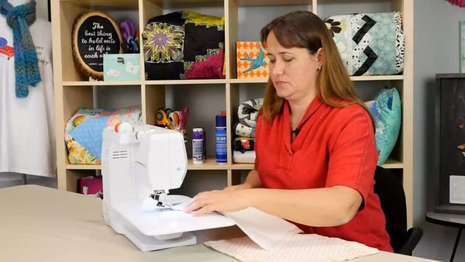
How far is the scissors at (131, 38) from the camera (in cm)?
289.5
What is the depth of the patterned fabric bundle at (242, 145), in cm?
268.0
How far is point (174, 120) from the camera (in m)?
2.816
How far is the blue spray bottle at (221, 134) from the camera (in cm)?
270.1
